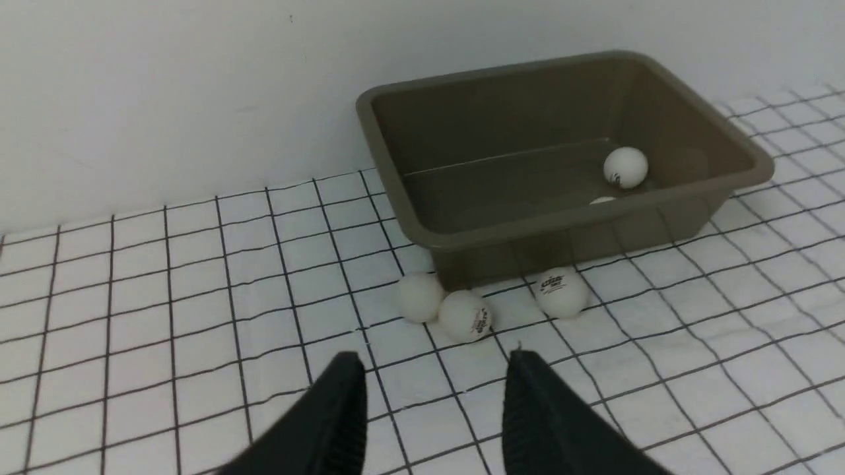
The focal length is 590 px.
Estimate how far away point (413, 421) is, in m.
0.410
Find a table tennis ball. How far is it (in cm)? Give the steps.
Position in the image: (626, 163)
Edge pixels: (603, 167), (647, 167)
Apparent size = 647 − 603 = 44 px
Real size ≈ 4.0 cm
Depth = focal length × real size / apparent size = 590 × 4.0 / 44 = 53.6 cm
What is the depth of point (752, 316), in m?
0.455
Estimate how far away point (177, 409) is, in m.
0.425
